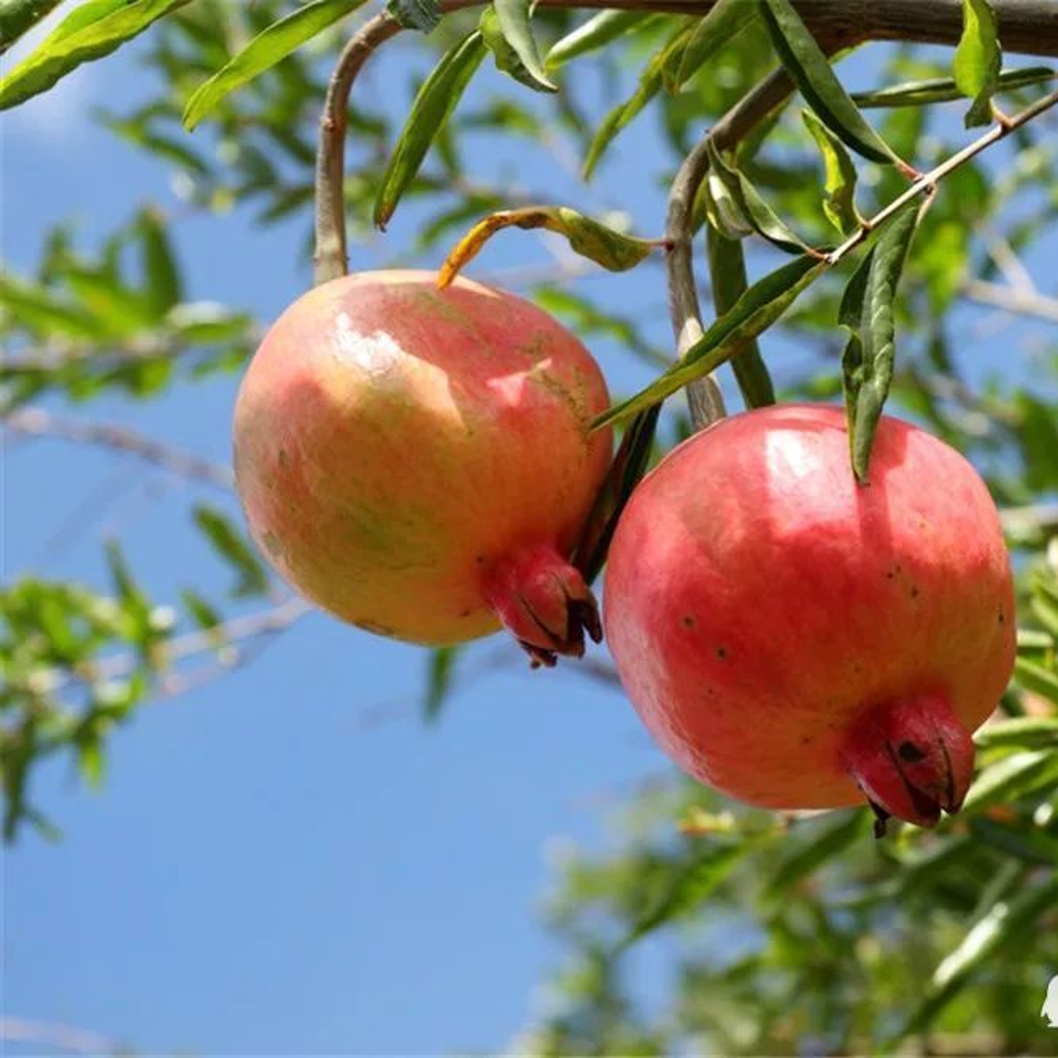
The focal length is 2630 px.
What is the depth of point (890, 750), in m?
0.55
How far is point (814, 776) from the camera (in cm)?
56.0
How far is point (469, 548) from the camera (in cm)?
57.4
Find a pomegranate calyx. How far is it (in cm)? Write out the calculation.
Location: (911, 760)
Endpoints: (885, 704), (938, 820)
Apparent size = √((938 - 885)² + (820 - 704)²) = 128 px
Actual size ≈ 2.7 cm
Distance = focal length × actual size / apparent size = 2630 × 2.7 / 128 = 55.5 cm
